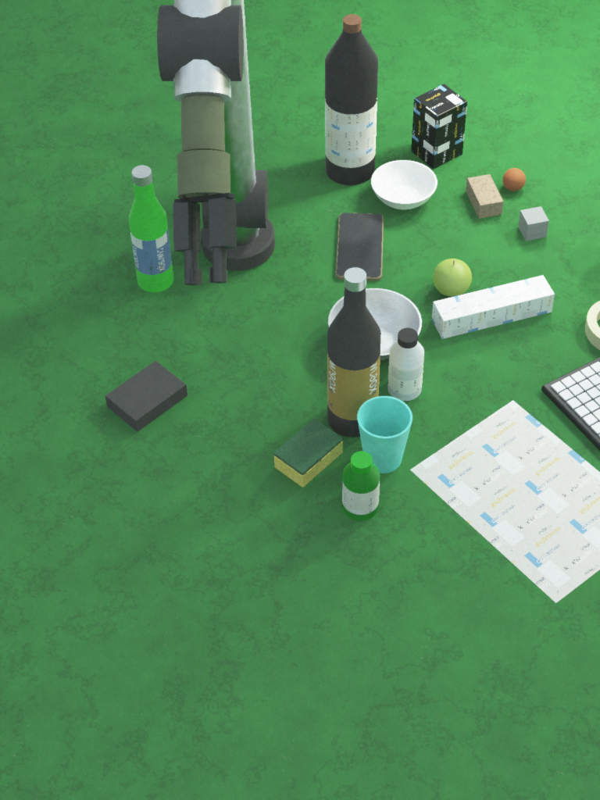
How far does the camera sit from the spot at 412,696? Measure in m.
1.84

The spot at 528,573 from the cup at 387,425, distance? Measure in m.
0.30

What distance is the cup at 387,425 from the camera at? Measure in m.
2.08

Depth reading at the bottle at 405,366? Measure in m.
2.11

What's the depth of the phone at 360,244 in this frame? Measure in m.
2.38

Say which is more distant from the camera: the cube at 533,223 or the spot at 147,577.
cube at 533,223

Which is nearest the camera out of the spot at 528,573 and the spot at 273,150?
spot at 528,573

